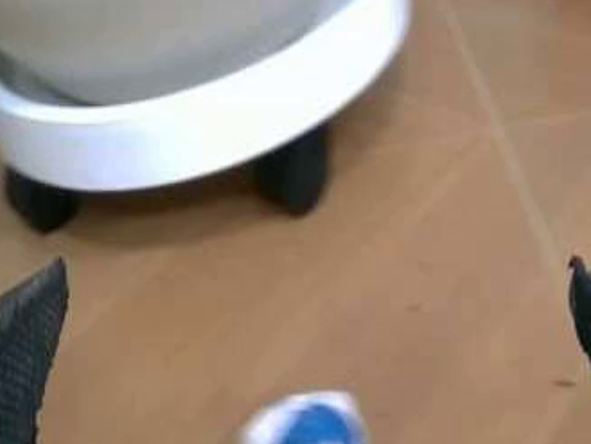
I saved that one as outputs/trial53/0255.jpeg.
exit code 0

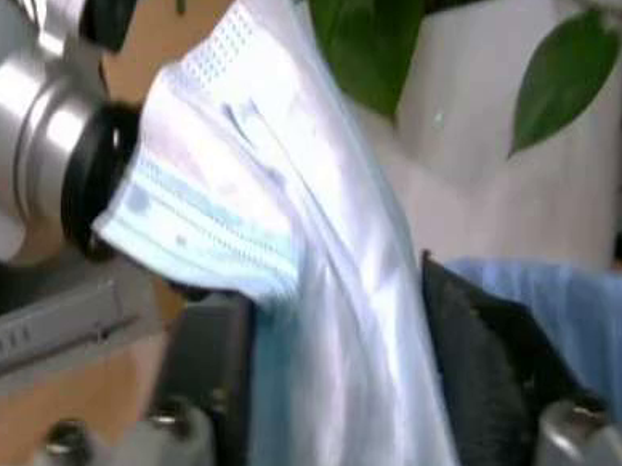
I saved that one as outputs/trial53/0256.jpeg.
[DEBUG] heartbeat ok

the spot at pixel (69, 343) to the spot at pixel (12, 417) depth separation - 18.5 centimeters
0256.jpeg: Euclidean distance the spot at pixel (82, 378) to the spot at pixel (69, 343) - 13.2 centimeters
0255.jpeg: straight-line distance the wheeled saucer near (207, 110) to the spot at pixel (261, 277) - 10.6 centimeters
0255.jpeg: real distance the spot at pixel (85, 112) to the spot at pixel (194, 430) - 18.8 centimeters
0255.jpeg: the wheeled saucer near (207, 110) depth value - 39.9 centimeters
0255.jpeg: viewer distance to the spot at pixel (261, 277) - 44.6 centimeters
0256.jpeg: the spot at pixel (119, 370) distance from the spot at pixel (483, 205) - 85.6 centimeters
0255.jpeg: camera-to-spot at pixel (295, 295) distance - 42.9 centimeters
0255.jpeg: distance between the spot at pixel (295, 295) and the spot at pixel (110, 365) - 14.0 centimeters
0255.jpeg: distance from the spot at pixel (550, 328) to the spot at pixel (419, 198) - 13.4 centimeters
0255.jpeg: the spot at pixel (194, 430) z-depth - 36.8 centimeters
